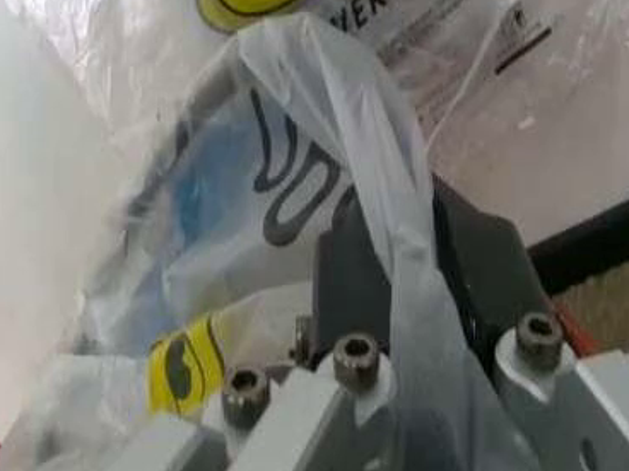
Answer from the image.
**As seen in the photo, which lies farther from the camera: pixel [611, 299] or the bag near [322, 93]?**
Pixel [611, 299] is farther.

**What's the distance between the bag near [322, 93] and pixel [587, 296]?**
That's roughly 43.8 cm.

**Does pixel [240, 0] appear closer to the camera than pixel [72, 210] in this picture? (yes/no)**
yes

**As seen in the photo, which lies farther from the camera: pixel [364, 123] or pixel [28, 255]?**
Pixel [28, 255] sits farther back.

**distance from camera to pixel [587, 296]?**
49.4 cm from the camera.

